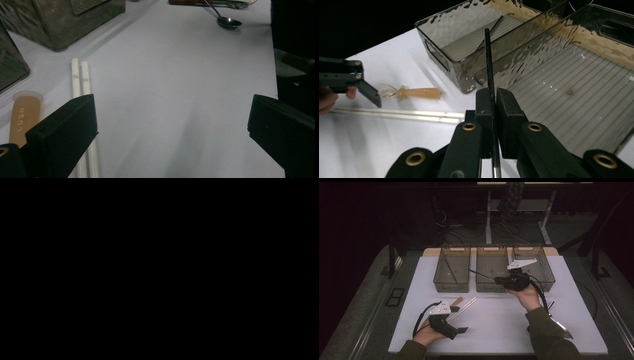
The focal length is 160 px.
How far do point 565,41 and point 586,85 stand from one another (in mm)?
101

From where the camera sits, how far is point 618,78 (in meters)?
0.26

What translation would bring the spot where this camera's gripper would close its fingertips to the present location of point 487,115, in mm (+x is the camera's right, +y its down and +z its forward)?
(-4, 5, -39)

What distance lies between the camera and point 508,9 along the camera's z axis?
16.92 inches

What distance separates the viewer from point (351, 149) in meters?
0.24

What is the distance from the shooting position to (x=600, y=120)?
0.719ft

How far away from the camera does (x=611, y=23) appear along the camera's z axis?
0.891 feet

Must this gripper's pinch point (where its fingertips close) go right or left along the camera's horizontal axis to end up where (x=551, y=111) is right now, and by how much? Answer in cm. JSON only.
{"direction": "right", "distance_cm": 10.3}

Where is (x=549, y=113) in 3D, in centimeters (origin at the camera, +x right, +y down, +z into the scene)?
(10.7, 3.6, 23.8)

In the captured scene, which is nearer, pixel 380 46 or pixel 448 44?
pixel 448 44

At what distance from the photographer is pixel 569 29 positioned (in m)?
0.29

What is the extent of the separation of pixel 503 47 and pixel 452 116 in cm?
13.8

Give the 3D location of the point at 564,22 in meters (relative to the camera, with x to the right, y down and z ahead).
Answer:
(0.146, -0.111, 0.266)

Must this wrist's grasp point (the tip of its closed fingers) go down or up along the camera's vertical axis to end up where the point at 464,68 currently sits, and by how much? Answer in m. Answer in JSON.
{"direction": "up", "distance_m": 0.036}

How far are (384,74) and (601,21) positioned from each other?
0.43 meters

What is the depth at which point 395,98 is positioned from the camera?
0.970ft

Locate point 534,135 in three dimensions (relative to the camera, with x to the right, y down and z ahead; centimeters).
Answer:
(2.2, 1.8, 6.3)

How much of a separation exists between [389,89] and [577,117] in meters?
0.32

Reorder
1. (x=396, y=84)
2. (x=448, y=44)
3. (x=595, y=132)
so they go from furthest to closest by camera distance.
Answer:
(x=448, y=44), (x=396, y=84), (x=595, y=132)

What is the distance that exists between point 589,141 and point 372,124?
320mm

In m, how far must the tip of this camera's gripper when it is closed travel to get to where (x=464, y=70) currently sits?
0.13

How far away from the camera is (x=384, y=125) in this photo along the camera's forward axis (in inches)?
10.31

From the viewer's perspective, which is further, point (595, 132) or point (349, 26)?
point (349, 26)

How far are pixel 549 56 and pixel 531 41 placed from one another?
0.302 ft

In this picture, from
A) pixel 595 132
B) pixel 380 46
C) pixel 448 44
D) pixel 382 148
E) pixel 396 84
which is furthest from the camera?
pixel 380 46

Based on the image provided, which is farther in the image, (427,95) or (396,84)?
(396,84)

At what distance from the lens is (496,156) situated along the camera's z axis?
0.08 metres
